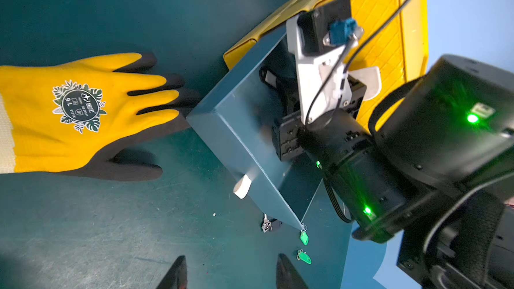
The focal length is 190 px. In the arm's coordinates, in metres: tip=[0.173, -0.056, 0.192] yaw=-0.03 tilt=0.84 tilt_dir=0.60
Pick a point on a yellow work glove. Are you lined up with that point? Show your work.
Yellow work glove: pixel (51, 119)
Where the gripper would land if lowered vertically: (129, 188)
Gap right in the picture ≈ -0.066 m
Gap up in the picture ≈ 0.069 m
Picture right, in the arm's axes = (cos(yaw), sin(yaw)) = (cos(-0.03), sin(-0.03)) = (1.000, -0.030)
Picture up, in the arm's axes = (-sin(yaw), cos(yaw)) = (0.030, 1.000)
Move = gap right * picture right + gap up * picture up = -0.066 * (1.000, -0.030) + 0.069 * (0.030, 1.000) = (-0.064, 0.071) m
Goal = tip + move = (0.173, -0.056) + (-0.064, 0.071) = (0.109, 0.015) m
Distance to move = sqrt((-0.064)^2 + 0.071^2) = 0.096 m
Lined up (within 0.02 m)? 0.096 >= 0.02, so no
